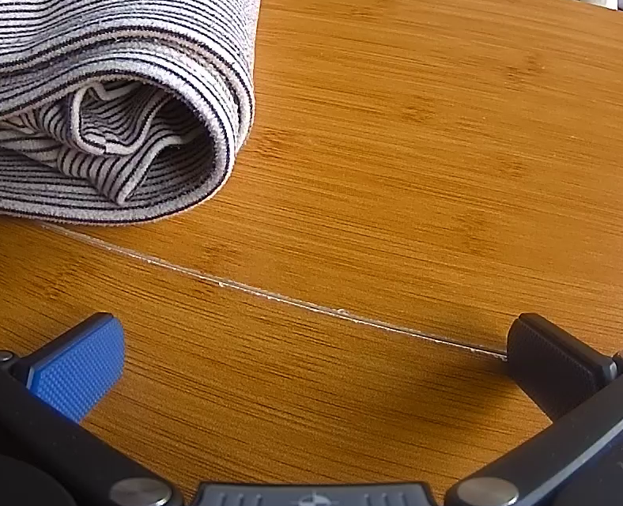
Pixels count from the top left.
Prompt: I need to know: is the spot at pixel <296, 201> over 25 centimeters from the camera?
a. Yes b. No
Response: b. No

Prompt: So how far away from us is the spot at pixel <228, 110> in this picture?
a. 16.7 centimeters b. 35.8 centimeters
Response: a. 16.7 centimeters

Prompt: Camera-to-spot at pixel <5, 338> range?
a. 5.3 centimeters b. 15.9 centimeters c. 9.2 centimeters d. 3.1 centimeters
Response: b. 15.9 centimeters

Prompt: What's the depth to the spot at pixel <5, 225>?
a. 19.0 centimeters b. 10.4 centimeters
Response: a. 19.0 centimeters

Prompt: Which is the more distant of the spot at pixel <198, 24> and the spot at pixel <570, 347>?
a. the spot at pixel <570, 347> b. the spot at pixel <198, 24>
Response: b. the spot at pixel <198, 24>

Prompt: Tell me the distance from the viewpoint to the spot at pixel <237, 42>.
a. 72.3 centimeters b. 17.5 centimeters c. 35.6 centimeters d. 147.0 centimeters
Response: b. 17.5 centimeters

Prompt: What's the distance between the spot at pixel <228, 110> and the spot at pixel <237, 42>?
a. 2.6 centimeters b. 1.2 centimeters c. 5.4 centimeters
Response: a. 2.6 centimeters

